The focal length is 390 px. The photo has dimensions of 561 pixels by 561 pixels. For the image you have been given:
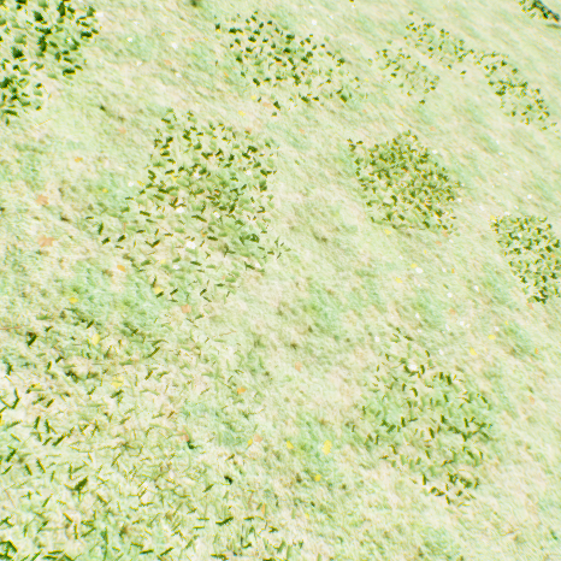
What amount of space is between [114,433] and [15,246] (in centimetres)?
197

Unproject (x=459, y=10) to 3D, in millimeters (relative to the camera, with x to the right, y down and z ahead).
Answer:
(4362, -6596, 9982)

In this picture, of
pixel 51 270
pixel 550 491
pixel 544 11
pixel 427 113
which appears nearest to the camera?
pixel 51 270

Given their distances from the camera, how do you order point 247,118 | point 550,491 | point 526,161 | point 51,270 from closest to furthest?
1. point 51,270
2. point 550,491
3. point 247,118
4. point 526,161

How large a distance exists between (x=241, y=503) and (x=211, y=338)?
4.87ft

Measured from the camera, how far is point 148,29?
557 centimetres

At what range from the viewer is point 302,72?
6.34m

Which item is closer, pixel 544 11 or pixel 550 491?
pixel 550 491

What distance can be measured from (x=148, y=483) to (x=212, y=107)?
458 centimetres

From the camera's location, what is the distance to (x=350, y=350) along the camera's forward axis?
14.0 ft

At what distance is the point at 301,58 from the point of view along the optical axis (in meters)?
6.56

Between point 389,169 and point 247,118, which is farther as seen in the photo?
point 389,169

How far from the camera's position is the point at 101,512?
2.80 meters

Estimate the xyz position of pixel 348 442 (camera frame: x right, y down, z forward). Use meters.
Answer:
(0.67, 1.61, 3.77)

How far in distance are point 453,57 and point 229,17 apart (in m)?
5.07

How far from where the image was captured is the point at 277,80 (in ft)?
19.9

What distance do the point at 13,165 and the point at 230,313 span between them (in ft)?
8.74

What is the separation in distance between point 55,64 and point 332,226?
12.8 ft

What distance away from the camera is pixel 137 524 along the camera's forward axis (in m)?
2.80

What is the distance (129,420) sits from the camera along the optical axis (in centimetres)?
316

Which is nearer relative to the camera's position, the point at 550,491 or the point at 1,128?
the point at 1,128

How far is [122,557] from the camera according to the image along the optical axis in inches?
107

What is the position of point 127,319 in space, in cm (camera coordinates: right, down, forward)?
(-145, 37, 355)
